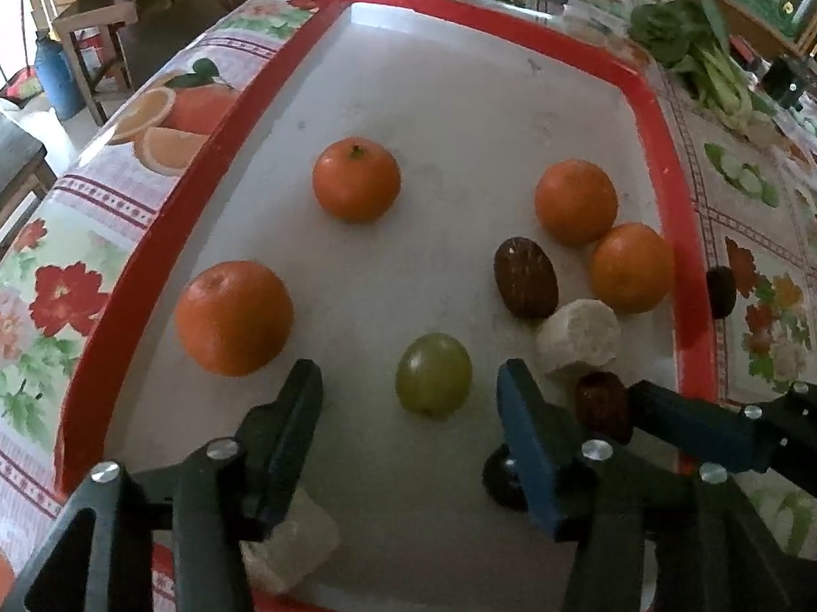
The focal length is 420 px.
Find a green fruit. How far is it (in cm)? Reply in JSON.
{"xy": [434, 373], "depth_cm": 11.7}
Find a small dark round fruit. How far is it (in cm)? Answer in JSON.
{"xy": [719, 279], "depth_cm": 16.3}
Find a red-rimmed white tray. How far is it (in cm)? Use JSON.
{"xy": [475, 99], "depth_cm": 21.2}
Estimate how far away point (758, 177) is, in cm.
23.8
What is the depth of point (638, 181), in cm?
20.0
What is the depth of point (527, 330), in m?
0.148
